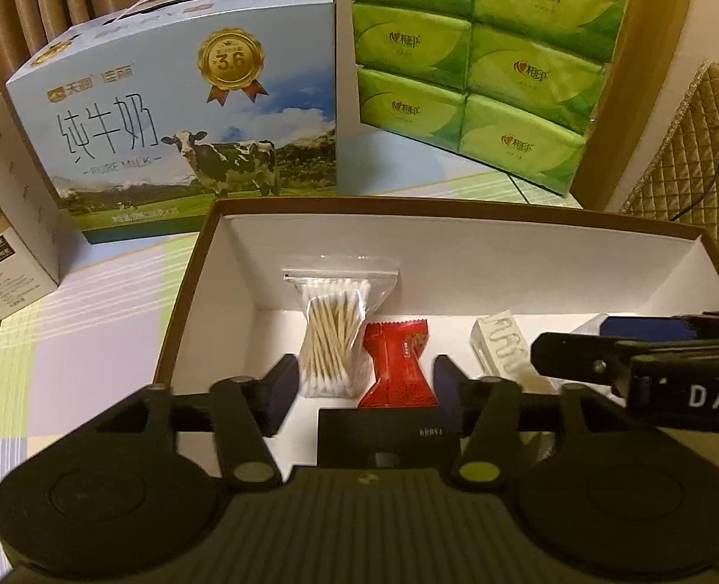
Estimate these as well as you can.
Question: Work out how far the table at pixel (68, 343) is from the camera's viewpoint. [millimetres] A rough figure will do.
Answer: 272 mm

Question: Range to the blue milk carton at pixel (181, 116)? [millimetres] A rough figure will do.
Answer: 242 mm

Question: How far from the brown box at pixel (199, 271) is the table at pixel (68, 343)? [millimetres] A rough figure will do.
Answer: 209 mm

Question: Work out how far the brown box at pixel (199, 271) is from the camera's viewpoint. [millimetres] A rough figure will do.
Answer: 185 mm

Question: How far away from the viewer does the red candy packet at pixel (398, 369) sit? [millimetres] A rough figure will do.
Answer: 240 mm

